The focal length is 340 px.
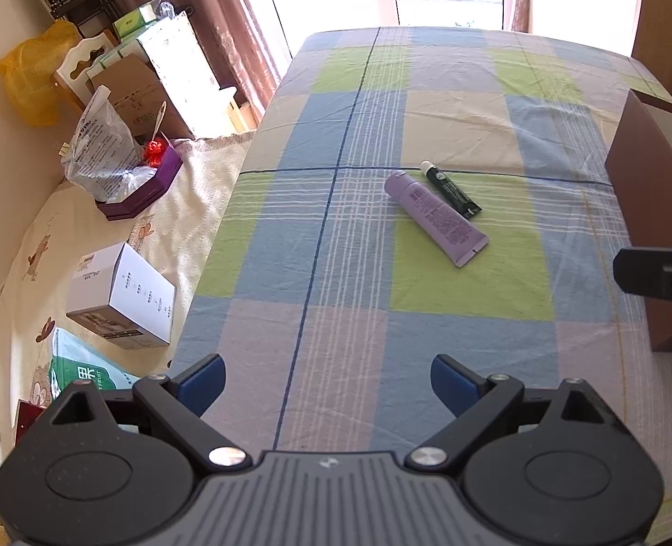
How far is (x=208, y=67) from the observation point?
1170 millimetres

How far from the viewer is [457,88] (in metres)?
0.434

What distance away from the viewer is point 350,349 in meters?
0.275

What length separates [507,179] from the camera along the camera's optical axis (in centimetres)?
33.7

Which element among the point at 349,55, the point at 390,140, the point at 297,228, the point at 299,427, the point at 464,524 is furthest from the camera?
the point at 349,55

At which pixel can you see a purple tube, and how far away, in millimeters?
(437, 217), 305 millimeters

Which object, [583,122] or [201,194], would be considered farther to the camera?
[201,194]

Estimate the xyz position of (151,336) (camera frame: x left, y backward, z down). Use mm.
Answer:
(351, -582, 121)

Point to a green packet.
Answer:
(82,373)

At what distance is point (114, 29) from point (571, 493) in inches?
65.35

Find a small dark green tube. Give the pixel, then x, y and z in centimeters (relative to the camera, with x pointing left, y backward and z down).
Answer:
(451, 190), at (-11.7, -32.9, -8.4)

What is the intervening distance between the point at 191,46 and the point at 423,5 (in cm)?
162.5

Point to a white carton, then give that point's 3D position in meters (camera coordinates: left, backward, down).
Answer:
(121,299), at (0.367, -0.508, 0.045)

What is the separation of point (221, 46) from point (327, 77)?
1.120 meters

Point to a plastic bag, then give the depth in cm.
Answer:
[138,184], 82.9 cm

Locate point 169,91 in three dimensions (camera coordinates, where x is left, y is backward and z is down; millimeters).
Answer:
(529, -896, -583)

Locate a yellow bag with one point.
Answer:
(36, 83)

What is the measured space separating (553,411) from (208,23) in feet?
5.557

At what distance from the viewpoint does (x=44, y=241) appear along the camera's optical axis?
943 mm

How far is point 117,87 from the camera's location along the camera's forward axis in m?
0.820

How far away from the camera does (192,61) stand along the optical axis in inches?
40.78

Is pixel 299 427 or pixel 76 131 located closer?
pixel 299 427

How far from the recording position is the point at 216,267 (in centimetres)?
34.5
